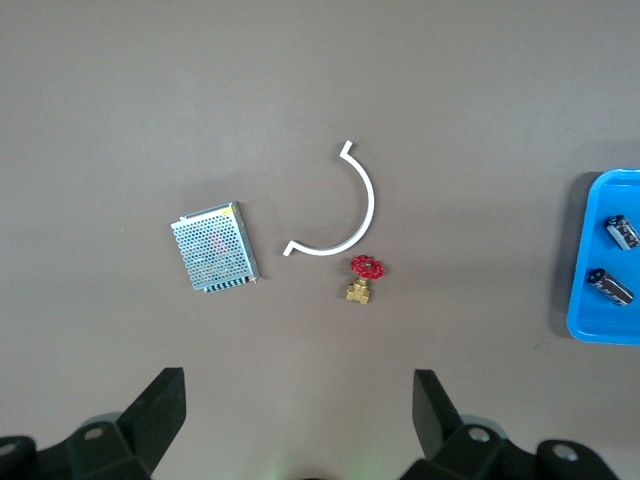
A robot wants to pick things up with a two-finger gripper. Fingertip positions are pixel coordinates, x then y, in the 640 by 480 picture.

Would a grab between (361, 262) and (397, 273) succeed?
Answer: No

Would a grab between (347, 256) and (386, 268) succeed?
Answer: Yes

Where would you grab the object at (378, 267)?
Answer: [[361, 280], [370, 248]]

